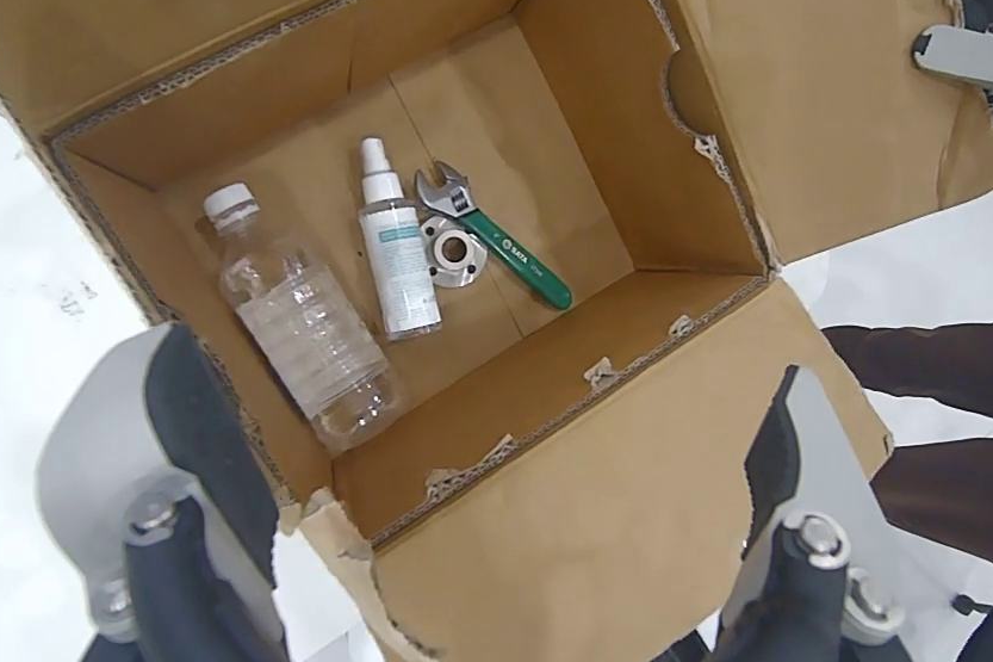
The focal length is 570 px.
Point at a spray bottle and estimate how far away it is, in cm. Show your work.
Pixel: (393, 252)
Endpoints: (370, 137), (414, 332)
Size in the image = √((414 − 370)² + (332 − 137)²) = 200 px
Real size ≈ 13.4 cm
Depth = focal length × real size / size in the image = 570 × 13.4 / 200 = 38.2 cm
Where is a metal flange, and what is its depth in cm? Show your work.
Pixel: (450, 246)
Endpoints: (448, 218), (465, 286)
Size in the image = √((465 − 448)² + (286 − 218)²) = 70 px
Real size ≈ 5.0 cm
Depth = focal length × real size / size in the image = 570 × 5.0 / 70 = 40.7 cm
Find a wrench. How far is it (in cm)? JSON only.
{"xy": [504, 252], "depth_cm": 42.0}
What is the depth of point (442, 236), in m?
0.409
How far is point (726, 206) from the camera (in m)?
0.336
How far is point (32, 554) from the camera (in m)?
0.373
